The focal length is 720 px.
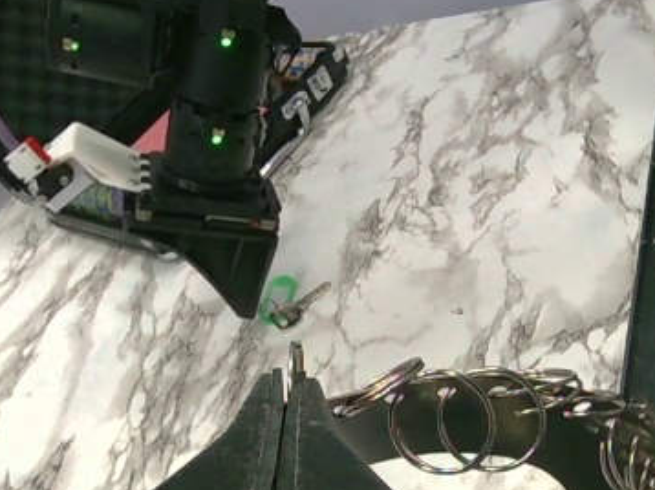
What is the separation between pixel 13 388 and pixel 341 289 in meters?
0.297

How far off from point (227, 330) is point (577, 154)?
301 millimetres

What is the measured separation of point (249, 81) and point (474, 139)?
256mm

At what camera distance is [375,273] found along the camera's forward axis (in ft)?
1.772

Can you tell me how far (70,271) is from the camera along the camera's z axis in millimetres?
699

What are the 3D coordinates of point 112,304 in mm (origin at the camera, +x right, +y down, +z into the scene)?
(-192, 53, 635)

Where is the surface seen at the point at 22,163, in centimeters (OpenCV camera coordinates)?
(-18.3, -4.8, 43.1)

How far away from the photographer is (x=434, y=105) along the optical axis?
0.677m

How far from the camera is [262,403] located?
12.4cm

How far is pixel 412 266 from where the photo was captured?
1.748 feet

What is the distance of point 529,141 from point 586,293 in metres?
0.174

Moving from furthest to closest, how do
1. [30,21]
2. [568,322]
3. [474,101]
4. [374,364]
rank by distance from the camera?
[30,21] > [474,101] > [374,364] > [568,322]

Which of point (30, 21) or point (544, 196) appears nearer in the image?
point (544, 196)

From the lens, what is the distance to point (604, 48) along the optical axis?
64.7cm

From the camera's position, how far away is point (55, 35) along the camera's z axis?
0.410m

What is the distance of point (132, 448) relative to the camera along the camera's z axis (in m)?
0.498

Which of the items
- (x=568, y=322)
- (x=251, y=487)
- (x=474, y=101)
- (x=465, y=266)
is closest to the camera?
(x=251, y=487)

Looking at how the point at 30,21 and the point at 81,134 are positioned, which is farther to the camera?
the point at 30,21

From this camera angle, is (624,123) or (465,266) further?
(624,123)

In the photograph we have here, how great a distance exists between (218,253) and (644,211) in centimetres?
29.1

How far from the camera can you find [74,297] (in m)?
0.664

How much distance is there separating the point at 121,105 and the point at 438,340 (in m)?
0.519

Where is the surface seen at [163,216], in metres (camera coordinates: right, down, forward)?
(-0.103, -0.017, 0.451)
